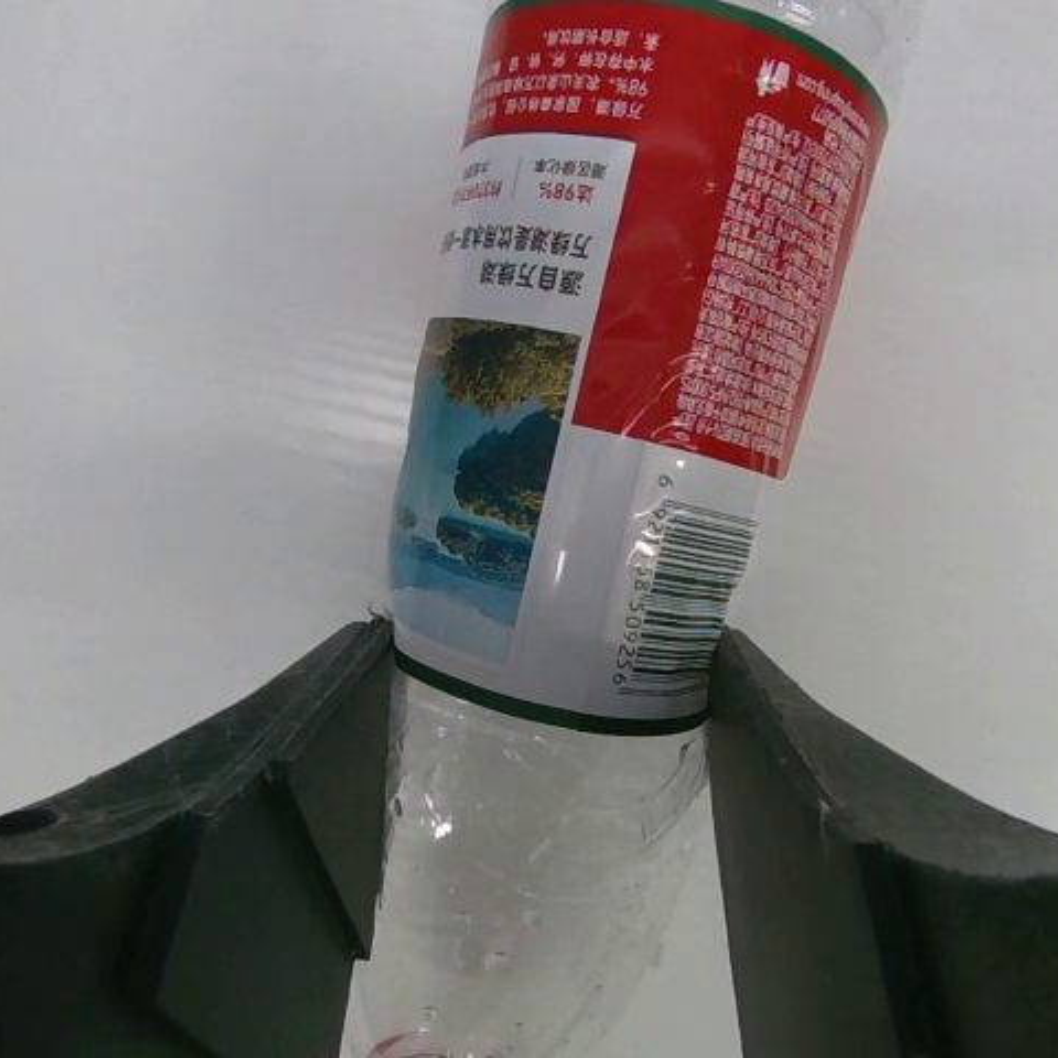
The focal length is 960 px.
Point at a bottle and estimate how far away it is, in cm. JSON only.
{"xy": [677, 120], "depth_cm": 11.7}
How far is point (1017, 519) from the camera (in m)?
0.197
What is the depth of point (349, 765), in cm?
10.8
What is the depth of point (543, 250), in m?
0.121
